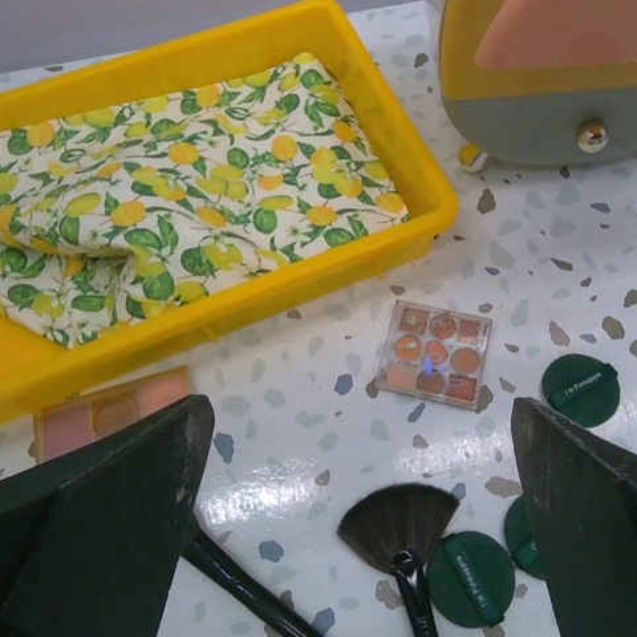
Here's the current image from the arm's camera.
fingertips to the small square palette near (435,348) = 214 mm
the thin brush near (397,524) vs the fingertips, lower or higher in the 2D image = lower
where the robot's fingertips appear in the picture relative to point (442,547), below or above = above
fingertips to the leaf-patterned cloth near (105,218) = 270 mm
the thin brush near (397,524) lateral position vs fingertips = 13 mm right
